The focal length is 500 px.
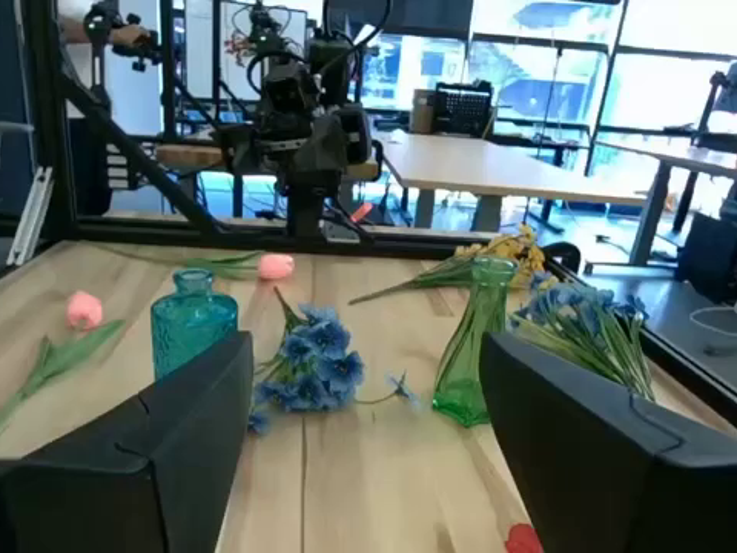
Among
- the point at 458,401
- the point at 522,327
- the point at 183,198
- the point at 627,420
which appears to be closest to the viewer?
the point at 627,420

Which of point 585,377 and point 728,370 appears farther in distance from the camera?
point 728,370

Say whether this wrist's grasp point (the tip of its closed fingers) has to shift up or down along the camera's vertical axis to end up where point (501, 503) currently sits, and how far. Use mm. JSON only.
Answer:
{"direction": "down", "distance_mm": 128}

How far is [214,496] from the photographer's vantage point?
0.078 metres

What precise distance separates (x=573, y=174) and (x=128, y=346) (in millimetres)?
1837

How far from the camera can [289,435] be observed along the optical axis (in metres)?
0.364

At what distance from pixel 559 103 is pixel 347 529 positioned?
16.066 ft

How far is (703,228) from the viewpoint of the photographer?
3.321 m

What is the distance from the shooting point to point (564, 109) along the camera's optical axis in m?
4.575

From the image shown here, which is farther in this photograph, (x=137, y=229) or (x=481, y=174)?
(x=481, y=174)

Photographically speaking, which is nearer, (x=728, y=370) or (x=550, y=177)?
(x=550, y=177)

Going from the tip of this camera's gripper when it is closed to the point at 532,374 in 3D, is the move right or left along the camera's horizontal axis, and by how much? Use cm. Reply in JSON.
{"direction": "right", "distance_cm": 2.5}

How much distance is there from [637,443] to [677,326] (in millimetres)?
3188

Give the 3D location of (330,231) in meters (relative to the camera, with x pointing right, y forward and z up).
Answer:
(-0.061, 0.787, 0.072)

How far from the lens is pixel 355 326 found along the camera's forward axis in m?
0.545

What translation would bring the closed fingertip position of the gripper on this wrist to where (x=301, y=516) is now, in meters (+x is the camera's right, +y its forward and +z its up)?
(-0.043, 0.187, -0.127)

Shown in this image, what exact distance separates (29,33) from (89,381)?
0.498 meters

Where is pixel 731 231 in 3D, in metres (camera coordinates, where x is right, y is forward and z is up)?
(2.166, 3.119, 0.272)

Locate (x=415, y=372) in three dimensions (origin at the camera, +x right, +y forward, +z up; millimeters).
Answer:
(42, 468, -89)

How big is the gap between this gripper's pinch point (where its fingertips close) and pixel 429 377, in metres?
0.364

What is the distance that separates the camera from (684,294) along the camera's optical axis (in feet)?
10.826

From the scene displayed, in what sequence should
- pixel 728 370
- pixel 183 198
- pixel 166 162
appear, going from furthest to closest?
1. pixel 728 370
2. pixel 166 162
3. pixel 183 198

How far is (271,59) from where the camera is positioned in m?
0.577

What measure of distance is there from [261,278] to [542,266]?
0.431 meters

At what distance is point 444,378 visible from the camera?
41.0 centimetres

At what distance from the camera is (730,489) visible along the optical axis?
5.2 cm

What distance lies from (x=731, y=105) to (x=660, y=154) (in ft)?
3.504
